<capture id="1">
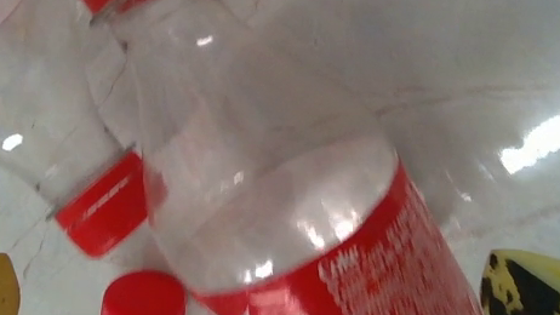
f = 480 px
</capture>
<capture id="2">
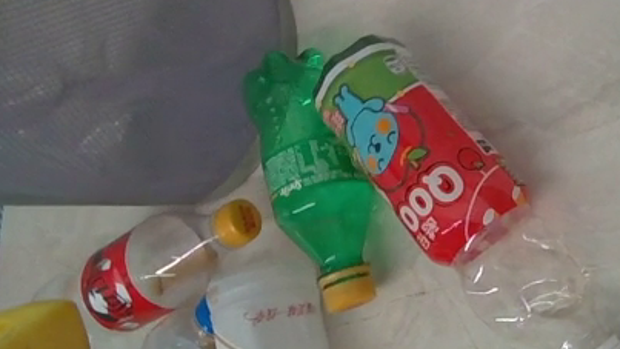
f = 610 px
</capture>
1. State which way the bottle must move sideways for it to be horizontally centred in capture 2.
Left
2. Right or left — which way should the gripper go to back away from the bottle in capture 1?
Right
